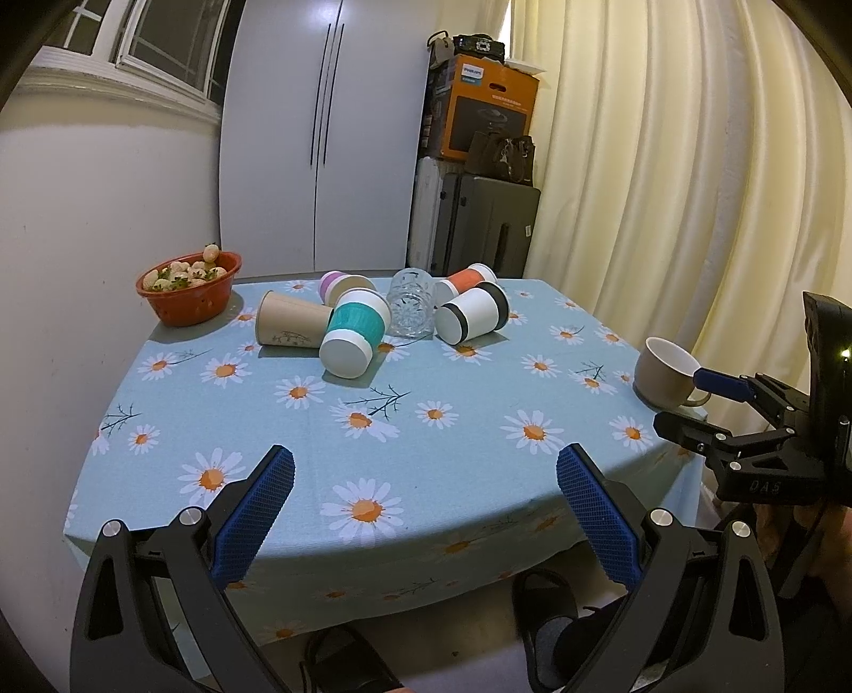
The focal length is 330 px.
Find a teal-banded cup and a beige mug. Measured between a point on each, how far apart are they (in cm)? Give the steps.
Teal-banded cup: at (359, 323), depth ≈ 34.6 cm
Beige mug: at (664, 373), depth ≈ 34.2 cm
Offset across the image ≈ 38.1 cm
Depth offset = 34.6 - 34.2 = 0.4 cm
Straight-line distance = √(offset across the image² + depth offset²) = √(38.1² + 0.4²) = 38.1 cm
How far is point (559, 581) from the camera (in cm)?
50.1
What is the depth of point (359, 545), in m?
0.20
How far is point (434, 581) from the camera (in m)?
0.29
